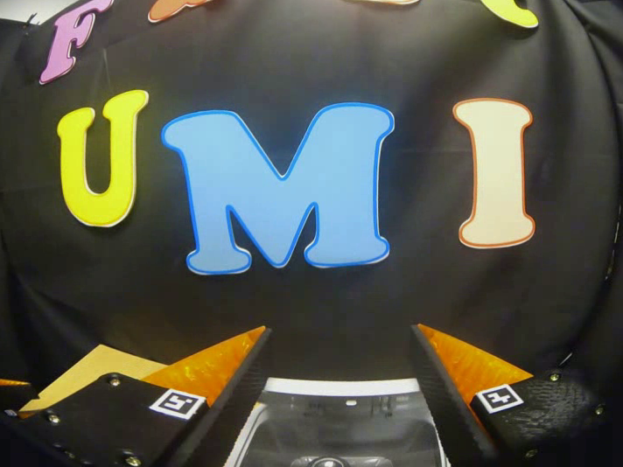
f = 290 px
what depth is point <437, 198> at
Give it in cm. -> ~40.4 cm
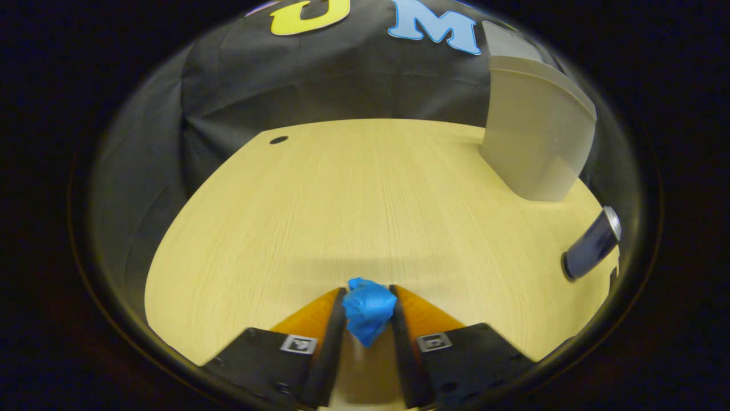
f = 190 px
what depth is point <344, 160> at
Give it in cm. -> ~32.5 cm
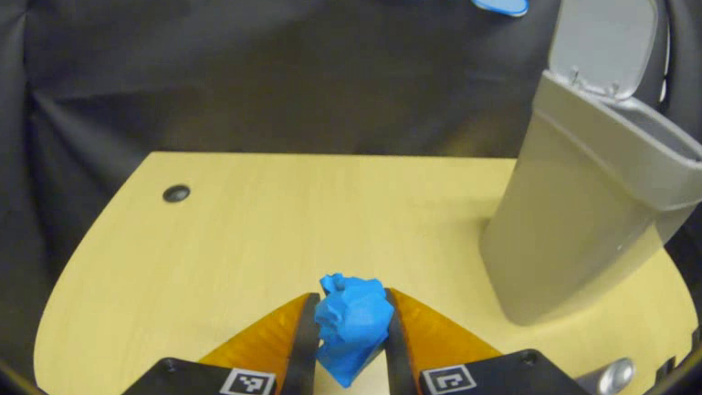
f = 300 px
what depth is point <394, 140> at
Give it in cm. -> ~63.0 cm
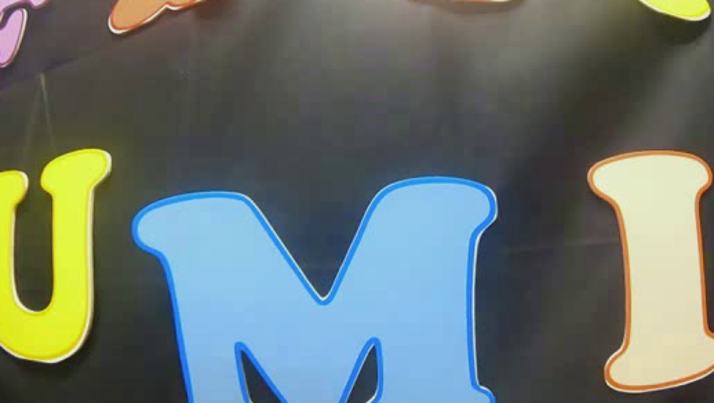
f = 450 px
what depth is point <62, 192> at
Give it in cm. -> ~44.3 cm
